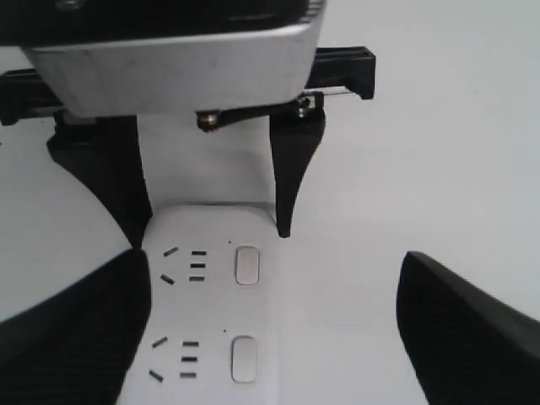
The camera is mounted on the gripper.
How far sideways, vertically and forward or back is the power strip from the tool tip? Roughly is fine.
left by 3 centimetres, down by 5 centimetres, forward by 7 centimetres
